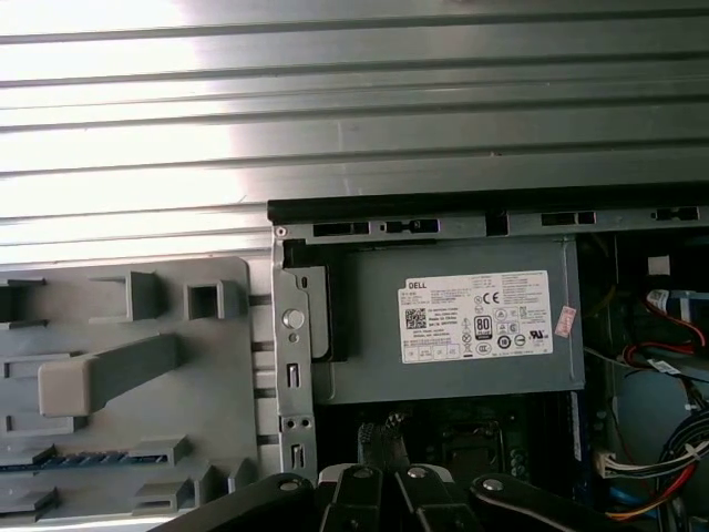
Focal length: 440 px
The range from the camera to the spot at [334, 203] is 21.0 cm.
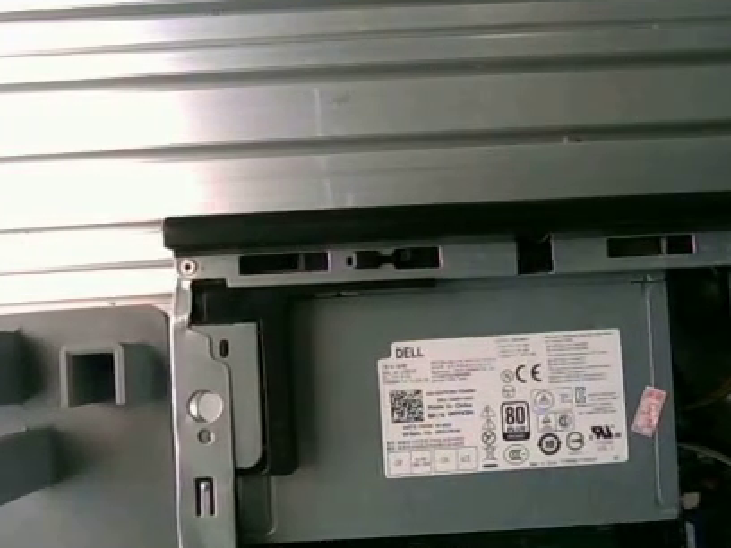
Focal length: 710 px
The range from the camera to the spot at [187, 391] is 20.8 cm.
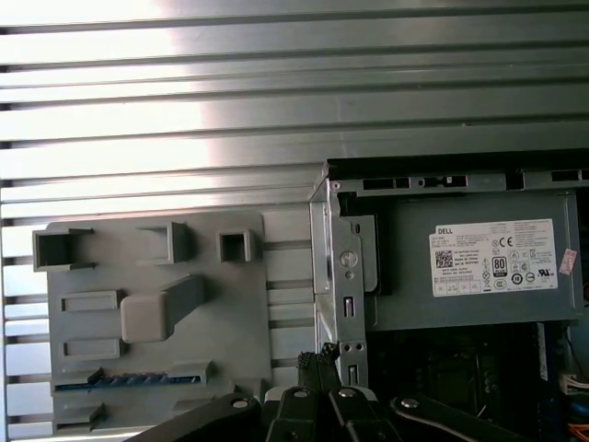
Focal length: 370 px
The range from the camera to the power supply at [478, 261] is 21.9 cm.
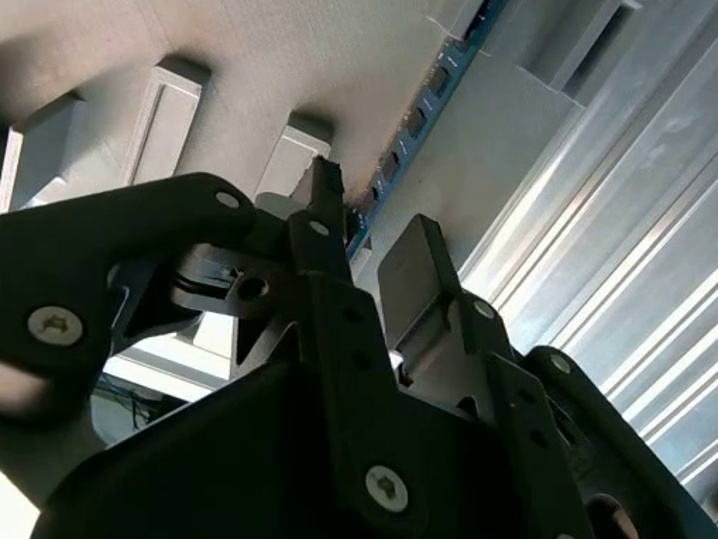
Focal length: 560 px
The range from the camera to the tray at [229, 6] is 17.7 cm.
